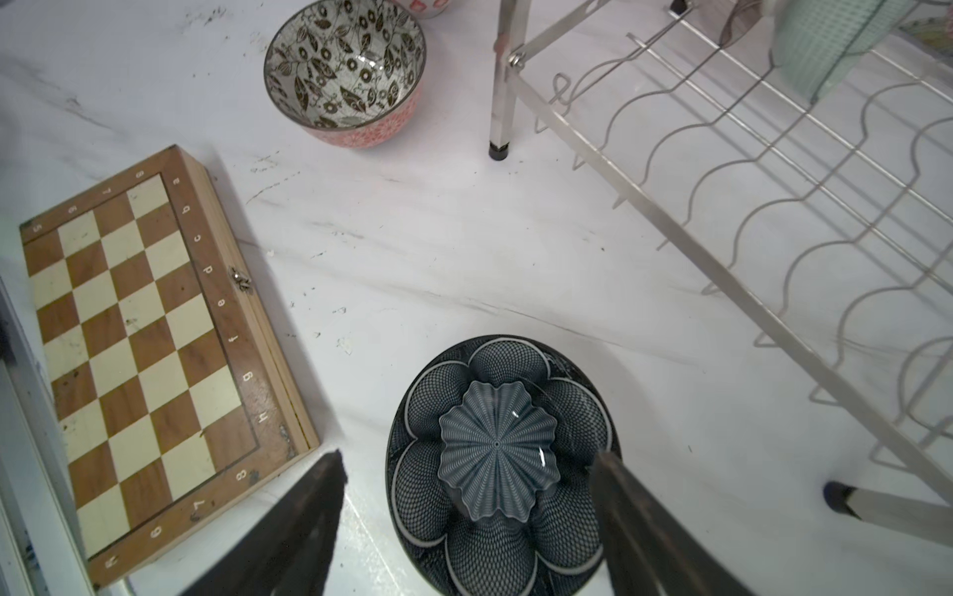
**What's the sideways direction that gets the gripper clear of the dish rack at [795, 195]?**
left

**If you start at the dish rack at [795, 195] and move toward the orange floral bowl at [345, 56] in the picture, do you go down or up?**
up

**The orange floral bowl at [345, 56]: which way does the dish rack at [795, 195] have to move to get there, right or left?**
left

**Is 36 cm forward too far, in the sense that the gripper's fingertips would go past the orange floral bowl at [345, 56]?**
yep

